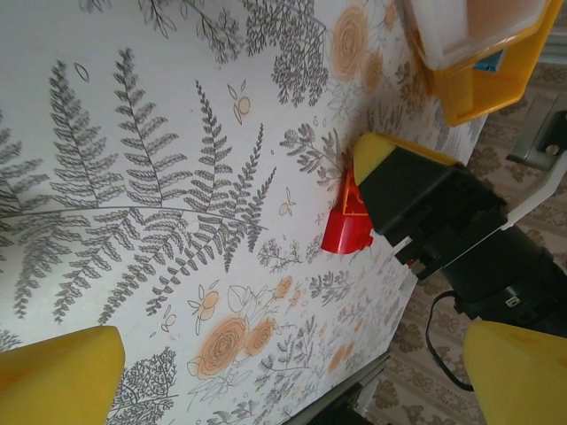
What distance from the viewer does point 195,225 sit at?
0.153 m

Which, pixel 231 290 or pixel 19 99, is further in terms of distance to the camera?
pixel 231 290

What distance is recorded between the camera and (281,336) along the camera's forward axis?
10.58 inches

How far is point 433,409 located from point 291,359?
23.27 inches

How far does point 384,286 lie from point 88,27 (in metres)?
0.478

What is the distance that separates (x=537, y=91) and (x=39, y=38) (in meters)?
0.889

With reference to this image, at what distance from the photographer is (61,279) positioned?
11.3 cm

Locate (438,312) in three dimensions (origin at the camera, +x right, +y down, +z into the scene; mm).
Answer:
(328, 216, 743)

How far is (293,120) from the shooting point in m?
0.184

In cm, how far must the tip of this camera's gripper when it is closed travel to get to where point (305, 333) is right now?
22.8

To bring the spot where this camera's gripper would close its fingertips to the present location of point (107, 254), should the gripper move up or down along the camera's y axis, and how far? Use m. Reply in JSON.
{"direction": "up", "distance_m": 0.019}

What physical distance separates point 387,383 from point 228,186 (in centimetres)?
77.6

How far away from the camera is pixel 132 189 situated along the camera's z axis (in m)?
0.123

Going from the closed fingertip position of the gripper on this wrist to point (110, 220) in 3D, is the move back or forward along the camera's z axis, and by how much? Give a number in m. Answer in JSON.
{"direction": "forward", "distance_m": 0.026}

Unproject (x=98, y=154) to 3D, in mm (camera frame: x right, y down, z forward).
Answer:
(-59, -19, 108)

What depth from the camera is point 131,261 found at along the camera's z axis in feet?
0.436

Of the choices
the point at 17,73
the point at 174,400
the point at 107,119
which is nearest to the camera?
the point at 17,73

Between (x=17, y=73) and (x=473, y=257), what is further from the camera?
(x=473, y=257)

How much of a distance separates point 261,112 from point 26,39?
9.4 cm

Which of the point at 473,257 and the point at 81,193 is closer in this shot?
the point at 81,193

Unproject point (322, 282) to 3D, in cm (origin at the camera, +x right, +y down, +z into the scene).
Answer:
(3.2, 6.1, 30.0)

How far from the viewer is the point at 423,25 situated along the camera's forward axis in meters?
0.205

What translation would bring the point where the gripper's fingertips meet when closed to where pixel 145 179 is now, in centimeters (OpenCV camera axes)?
(-5.3, -4.7, 3.2)

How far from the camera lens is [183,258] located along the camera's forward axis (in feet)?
0.509

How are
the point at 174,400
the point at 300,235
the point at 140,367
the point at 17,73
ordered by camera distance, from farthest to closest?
the point at 300,235
the point at 174,400
the point at 140,367
the point at 17,73

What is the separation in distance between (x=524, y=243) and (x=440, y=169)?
7.0cm

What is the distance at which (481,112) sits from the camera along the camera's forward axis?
33.3 cm
